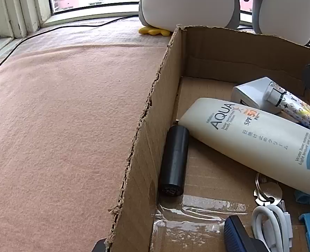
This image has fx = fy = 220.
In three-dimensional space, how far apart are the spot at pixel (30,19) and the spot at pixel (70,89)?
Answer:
39.0 cm
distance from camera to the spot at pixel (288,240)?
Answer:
8.7 cm
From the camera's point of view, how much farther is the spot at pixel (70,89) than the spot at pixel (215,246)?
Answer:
13.4 cm
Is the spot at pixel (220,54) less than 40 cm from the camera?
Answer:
Yes
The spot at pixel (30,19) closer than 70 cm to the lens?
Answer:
Yes
